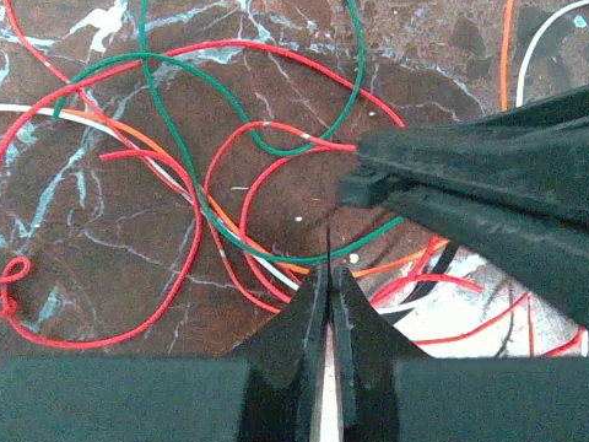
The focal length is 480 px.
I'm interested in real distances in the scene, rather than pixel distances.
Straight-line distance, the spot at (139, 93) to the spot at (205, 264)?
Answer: 63 mm
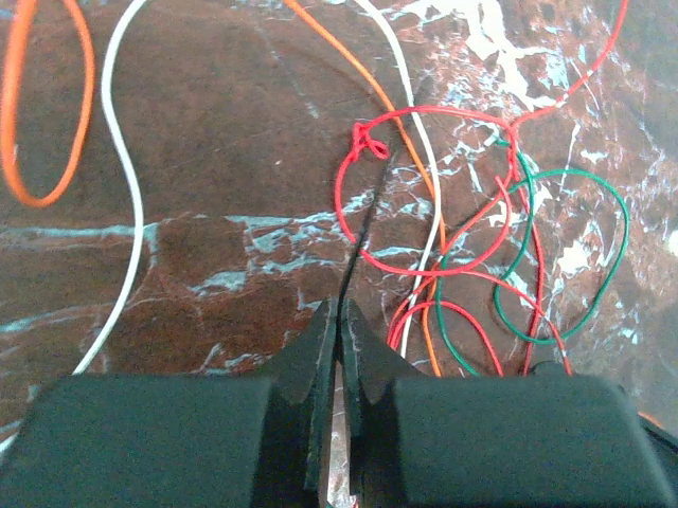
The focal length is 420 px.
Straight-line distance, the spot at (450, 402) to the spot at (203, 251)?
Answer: 115 mm
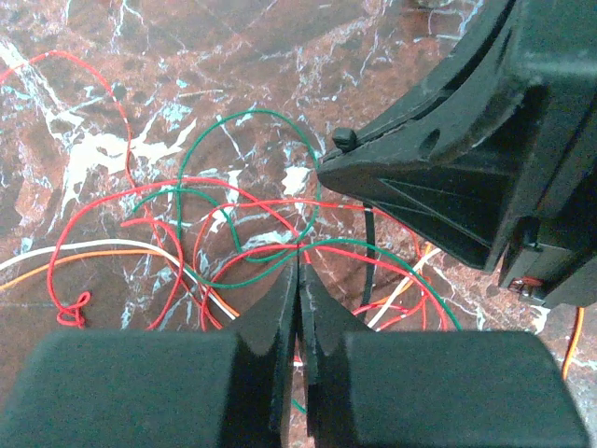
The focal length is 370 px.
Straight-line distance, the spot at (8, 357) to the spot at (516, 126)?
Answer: 254 mm
